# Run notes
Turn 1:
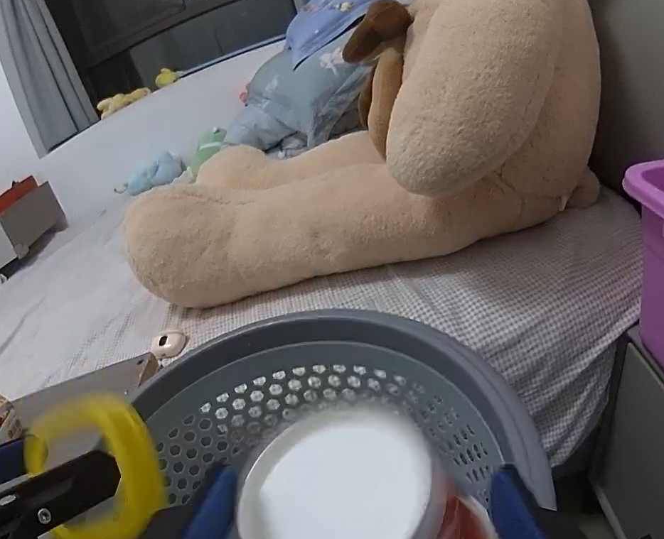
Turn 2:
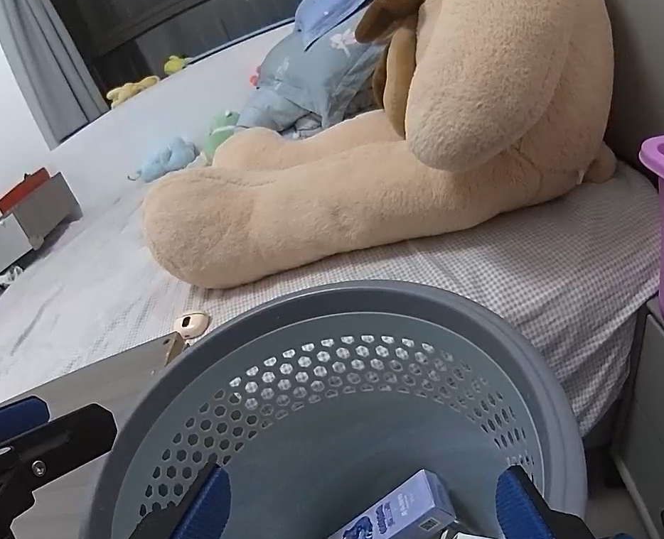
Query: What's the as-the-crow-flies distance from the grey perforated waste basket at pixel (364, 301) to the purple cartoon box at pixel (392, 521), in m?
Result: 0.19 m
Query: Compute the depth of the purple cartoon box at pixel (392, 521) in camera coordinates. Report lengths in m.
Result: 0.31 m
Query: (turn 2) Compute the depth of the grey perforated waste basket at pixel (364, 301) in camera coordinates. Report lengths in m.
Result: 0.27 m
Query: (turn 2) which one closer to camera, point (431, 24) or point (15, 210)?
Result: point (431, 24)
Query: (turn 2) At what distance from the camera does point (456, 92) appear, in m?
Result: 0.33 m
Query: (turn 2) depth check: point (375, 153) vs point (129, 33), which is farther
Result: point (129, 33)
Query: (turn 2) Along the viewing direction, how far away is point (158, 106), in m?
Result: 1.68 m
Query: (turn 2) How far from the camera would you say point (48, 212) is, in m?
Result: 1.64 m
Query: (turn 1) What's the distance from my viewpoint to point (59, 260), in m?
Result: 1.29 m
